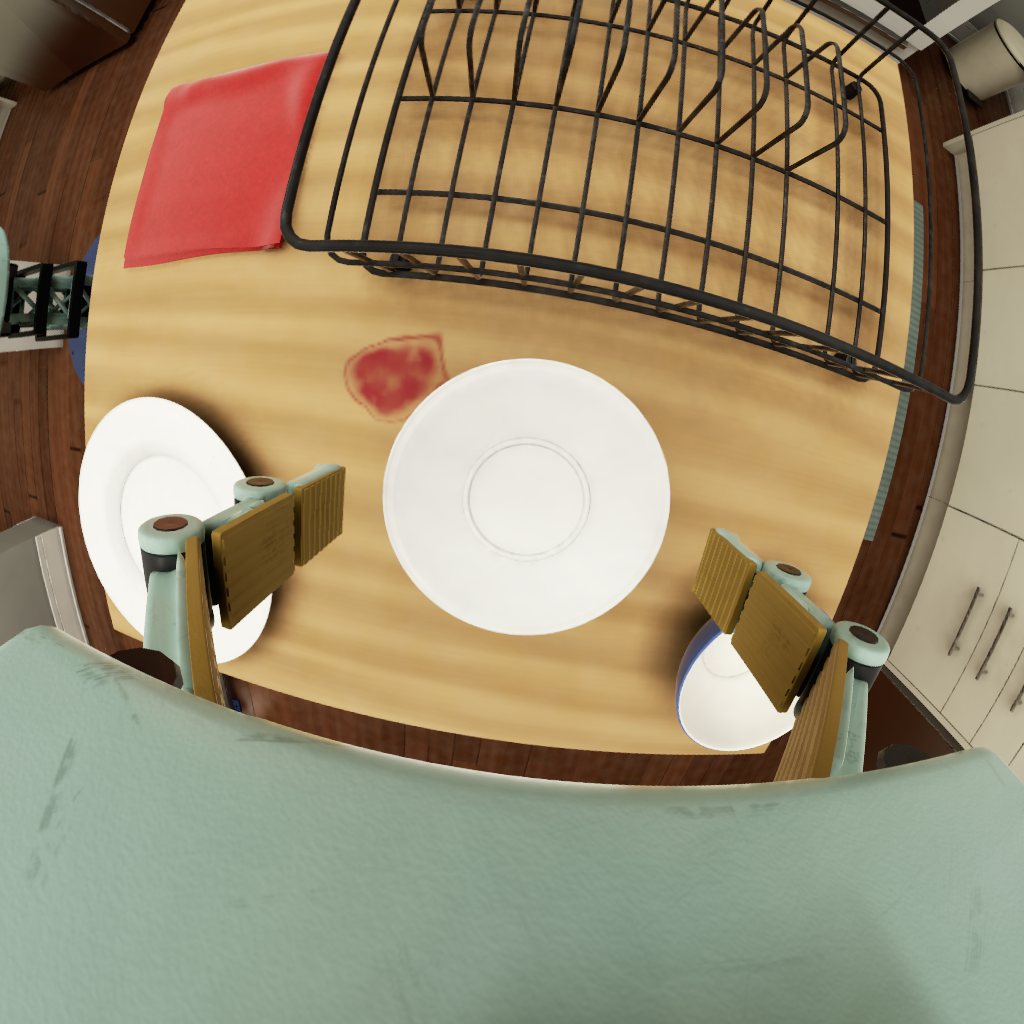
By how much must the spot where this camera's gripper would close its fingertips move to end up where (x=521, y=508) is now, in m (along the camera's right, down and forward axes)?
(-0.001, -0.011, 0.048)

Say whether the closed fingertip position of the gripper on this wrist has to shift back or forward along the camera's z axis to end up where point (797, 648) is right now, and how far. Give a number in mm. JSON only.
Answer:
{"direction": "back", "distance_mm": 80}

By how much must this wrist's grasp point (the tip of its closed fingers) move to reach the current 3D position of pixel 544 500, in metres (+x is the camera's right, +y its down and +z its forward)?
(0.012, -0.016, 0.046)

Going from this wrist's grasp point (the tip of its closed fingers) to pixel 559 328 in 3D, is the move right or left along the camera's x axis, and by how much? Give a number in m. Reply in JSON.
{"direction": "right", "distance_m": 0.028}

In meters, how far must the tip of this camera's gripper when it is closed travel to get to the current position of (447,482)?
0.063

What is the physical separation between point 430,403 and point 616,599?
14.3cm

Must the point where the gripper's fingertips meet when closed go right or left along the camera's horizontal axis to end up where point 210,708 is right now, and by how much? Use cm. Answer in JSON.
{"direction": "left", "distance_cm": 3.0}

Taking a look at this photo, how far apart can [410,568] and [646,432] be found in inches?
5.63

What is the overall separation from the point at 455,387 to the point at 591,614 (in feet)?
0.463

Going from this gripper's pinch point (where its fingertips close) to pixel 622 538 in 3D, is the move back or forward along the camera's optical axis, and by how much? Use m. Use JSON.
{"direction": "forward", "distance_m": 0.043}

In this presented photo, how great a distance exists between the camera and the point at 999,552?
70.3 cm

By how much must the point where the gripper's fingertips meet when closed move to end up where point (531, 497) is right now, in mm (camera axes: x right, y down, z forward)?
(5, -17, 46)

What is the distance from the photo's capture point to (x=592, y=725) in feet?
1.340

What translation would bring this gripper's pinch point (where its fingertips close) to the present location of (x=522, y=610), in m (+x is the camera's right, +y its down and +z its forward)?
(0.000, 0.046, 0.055)

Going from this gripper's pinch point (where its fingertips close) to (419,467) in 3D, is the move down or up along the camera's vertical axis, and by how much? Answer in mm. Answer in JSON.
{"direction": "up", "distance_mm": 32}

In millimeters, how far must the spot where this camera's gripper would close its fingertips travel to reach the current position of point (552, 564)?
61

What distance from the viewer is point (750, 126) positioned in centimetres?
24.6

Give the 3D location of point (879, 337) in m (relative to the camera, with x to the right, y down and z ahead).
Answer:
(0.295, -0.140, 0.270)

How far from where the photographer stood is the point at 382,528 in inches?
14.08

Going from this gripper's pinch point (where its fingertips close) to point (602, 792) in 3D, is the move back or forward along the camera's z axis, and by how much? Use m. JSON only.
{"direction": "back", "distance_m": 0.170}
